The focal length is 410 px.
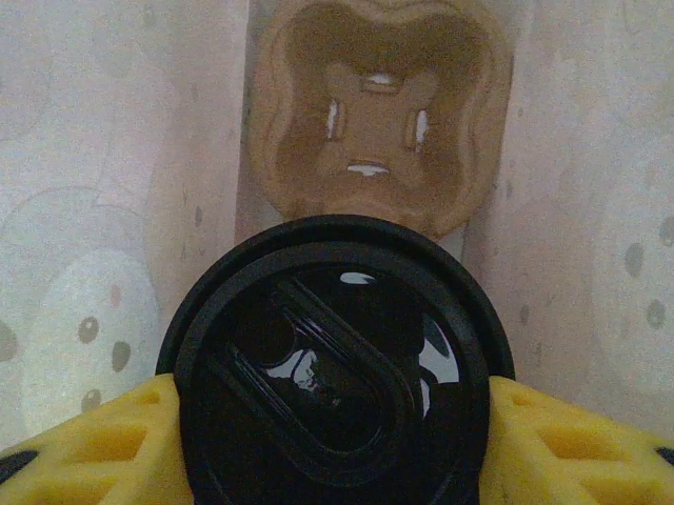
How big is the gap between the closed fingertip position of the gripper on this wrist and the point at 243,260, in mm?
40

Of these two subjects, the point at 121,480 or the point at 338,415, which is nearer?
the point at 121,480

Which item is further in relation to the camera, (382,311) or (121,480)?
(382,311)

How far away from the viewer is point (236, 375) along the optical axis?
0.089 m

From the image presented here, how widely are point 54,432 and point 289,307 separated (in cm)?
4.7

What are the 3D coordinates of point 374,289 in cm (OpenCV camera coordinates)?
(0.7, 0.9, 9.1)

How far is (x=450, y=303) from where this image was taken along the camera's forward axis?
8.8 centimetres

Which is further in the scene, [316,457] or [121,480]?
[316,457]

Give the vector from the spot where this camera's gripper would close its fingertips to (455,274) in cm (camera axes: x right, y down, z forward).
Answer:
(2.6, -2.9, 0.3)

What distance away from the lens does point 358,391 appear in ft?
0.287

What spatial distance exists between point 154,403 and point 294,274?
3.8cm

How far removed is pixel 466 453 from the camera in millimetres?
83

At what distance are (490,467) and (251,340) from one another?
0.176ft

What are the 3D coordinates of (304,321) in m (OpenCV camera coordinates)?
(-0.008, 0.016, 0.090)

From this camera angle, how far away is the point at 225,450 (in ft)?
0.282

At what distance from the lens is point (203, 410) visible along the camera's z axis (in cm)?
7.7

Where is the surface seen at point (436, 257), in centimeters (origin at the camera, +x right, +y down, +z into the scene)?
(2.2, 0.2, 9.6)

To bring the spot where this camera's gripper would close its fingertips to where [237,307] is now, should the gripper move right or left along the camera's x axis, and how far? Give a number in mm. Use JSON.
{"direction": "left", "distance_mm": 23}

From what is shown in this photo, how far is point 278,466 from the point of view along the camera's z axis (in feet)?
0.279

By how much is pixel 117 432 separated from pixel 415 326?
0.060 m

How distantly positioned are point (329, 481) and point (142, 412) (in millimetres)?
40

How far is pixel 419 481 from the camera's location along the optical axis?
8.3cm

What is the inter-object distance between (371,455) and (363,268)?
0.127 feet

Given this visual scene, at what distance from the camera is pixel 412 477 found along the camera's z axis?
0.083m
